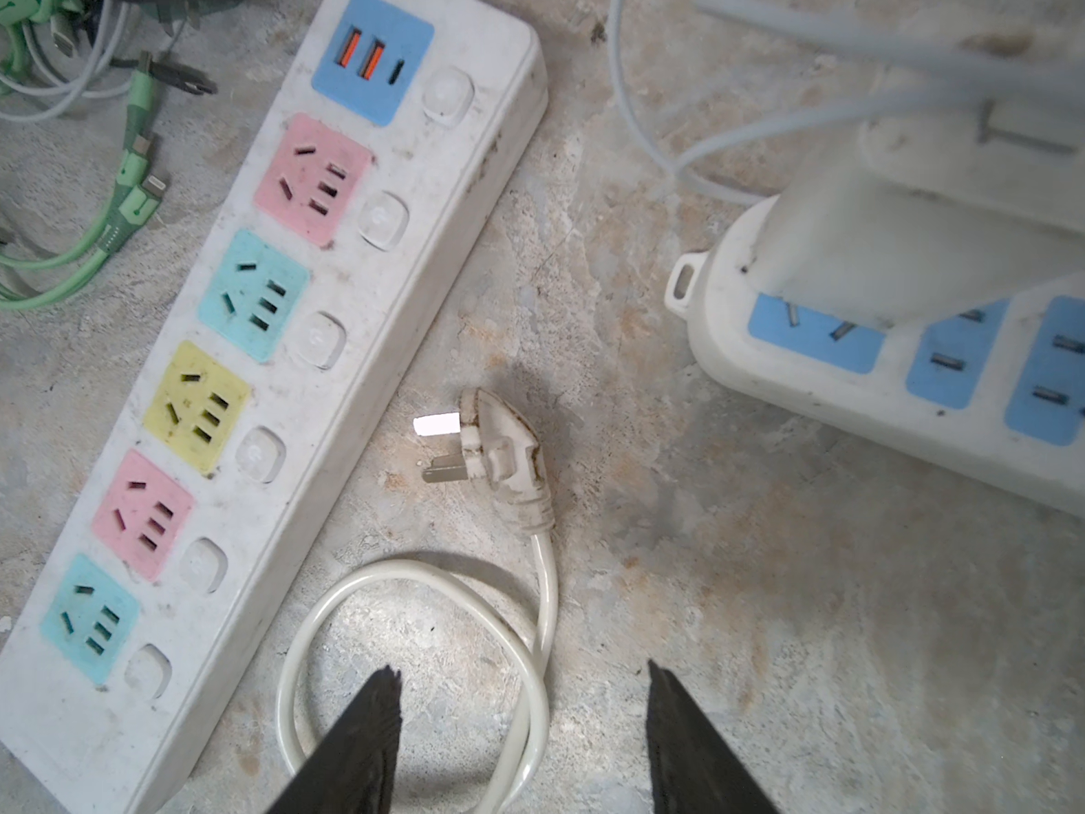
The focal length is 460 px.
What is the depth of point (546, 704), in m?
0.156
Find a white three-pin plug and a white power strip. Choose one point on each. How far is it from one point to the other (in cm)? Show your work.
White three-pin plug: at (501, 453), depth ≈ 14.8 cm
White power strip: at (255, 347), depth ≈ 16.0 cm
Difference across the image ≈ 9.2 cm
Depth difference = 16.0 - 14.8 = 1.2 cm
Straight-line distance = √(difference across the image² + depth difference²) = √(9.2² + 1.2²) = 9.3 cm
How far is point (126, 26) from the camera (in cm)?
21.0
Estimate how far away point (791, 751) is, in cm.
15.2
